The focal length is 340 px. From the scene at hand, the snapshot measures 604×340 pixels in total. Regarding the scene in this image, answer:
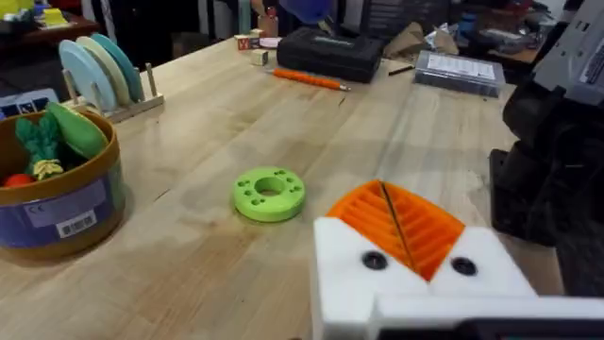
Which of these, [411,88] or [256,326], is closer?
[256,326]

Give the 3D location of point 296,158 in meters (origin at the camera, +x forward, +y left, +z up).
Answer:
(0.514, 0.004, 0.023)

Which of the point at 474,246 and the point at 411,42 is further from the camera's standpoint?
the point at 411,42

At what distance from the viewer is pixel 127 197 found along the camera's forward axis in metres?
0.415

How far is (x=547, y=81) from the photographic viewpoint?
36.6cm

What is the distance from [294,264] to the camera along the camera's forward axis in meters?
0.352

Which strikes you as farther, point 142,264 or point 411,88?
point 411,88

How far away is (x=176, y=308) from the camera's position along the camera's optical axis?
30.3 centimetres

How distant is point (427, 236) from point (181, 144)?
1.501 ft

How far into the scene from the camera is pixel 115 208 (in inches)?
14.00

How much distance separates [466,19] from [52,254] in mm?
1735

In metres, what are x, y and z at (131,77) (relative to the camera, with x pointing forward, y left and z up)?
(0.550, 0.269, 0.153)

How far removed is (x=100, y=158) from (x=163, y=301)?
0.141m

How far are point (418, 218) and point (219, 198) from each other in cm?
32.2

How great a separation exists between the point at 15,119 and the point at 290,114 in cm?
39.0

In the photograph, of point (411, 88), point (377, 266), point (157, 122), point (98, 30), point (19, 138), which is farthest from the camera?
point (98, 30)

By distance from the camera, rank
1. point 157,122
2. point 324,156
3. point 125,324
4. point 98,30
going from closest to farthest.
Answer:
point 125,324 → point 324,156 → point 157,122 → point 98,30

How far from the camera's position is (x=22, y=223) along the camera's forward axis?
28.9 centimetres

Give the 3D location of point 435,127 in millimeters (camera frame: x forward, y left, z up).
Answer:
(627, -248, 83)

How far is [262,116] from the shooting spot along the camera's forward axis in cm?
61.4

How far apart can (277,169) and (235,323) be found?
206mm

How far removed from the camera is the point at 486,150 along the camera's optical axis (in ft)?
1.886

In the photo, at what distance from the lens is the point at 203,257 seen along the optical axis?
0.351 metres
